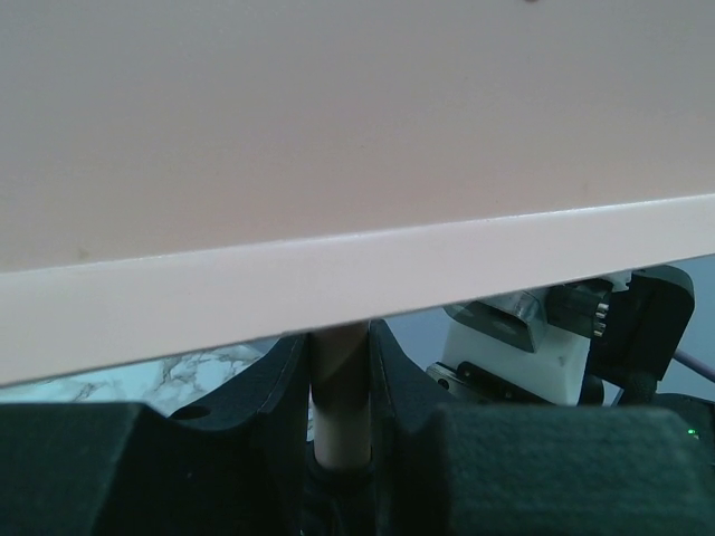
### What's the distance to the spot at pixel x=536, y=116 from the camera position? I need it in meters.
0.095 meters

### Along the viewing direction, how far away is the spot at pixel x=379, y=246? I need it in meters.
0.084 meters

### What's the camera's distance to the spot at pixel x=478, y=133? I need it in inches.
3.6 inches

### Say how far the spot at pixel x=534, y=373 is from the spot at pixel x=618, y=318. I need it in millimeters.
58 millimeters

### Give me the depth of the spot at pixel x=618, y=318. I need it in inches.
8.1 inches

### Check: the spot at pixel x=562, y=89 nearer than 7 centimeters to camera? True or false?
False

